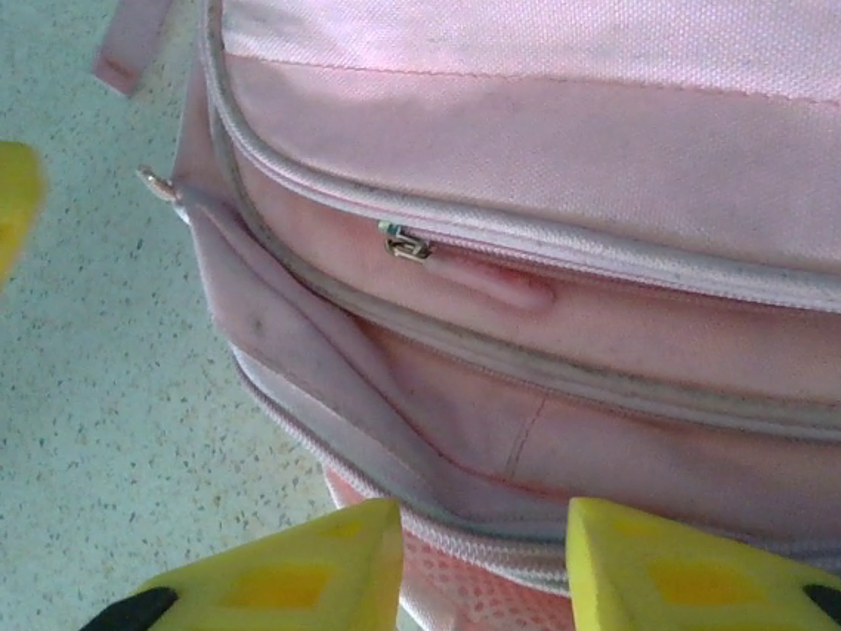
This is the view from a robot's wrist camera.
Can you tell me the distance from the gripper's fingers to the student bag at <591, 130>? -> 7.6 cm
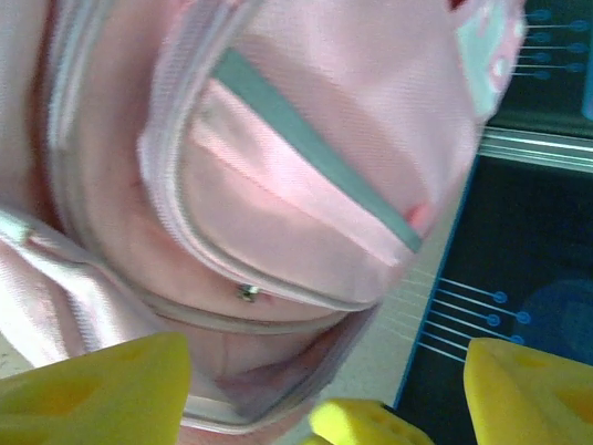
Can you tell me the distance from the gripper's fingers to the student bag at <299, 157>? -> 8.1 cm
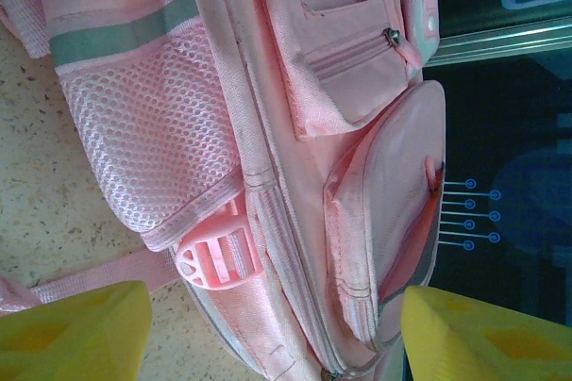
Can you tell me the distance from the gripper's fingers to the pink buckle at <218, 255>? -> 7.2 cm
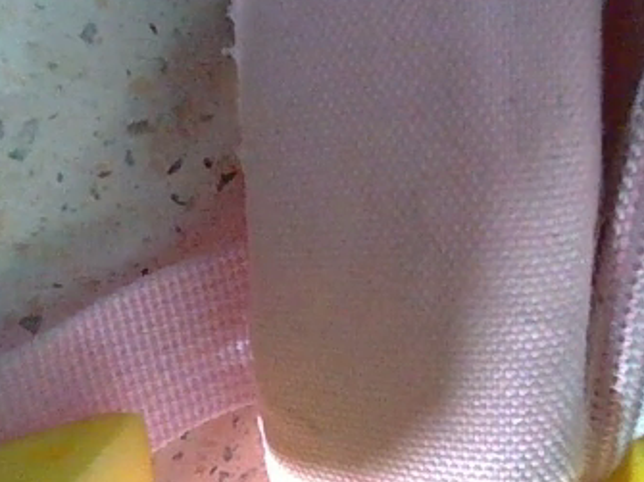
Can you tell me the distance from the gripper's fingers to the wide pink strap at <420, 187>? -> 3.9 cm
